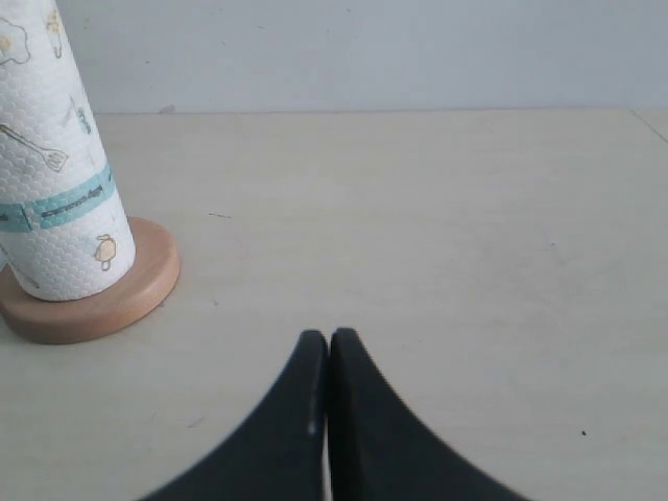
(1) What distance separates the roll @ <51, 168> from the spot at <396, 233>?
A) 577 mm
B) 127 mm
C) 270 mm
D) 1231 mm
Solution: C) 270 mm
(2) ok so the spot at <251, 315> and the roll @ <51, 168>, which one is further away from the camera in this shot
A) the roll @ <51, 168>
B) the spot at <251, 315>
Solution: B) the spot at <251, 315>
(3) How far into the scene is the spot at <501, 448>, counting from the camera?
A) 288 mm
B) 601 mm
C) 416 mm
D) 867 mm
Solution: A) 288 mm
